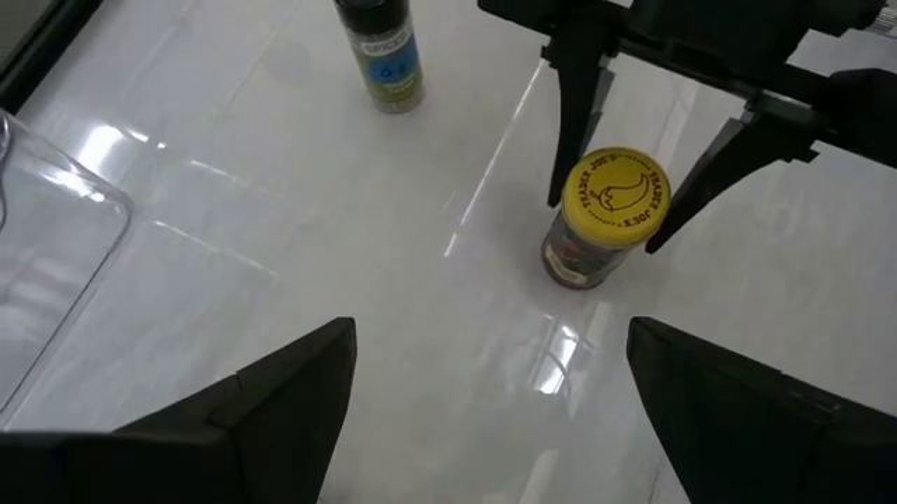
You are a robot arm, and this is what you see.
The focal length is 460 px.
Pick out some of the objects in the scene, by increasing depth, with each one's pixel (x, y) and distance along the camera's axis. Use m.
1. spice bottle: [380, 32]; 0.278 m
2. clear plastic container: [60, 221]; 0.350 m

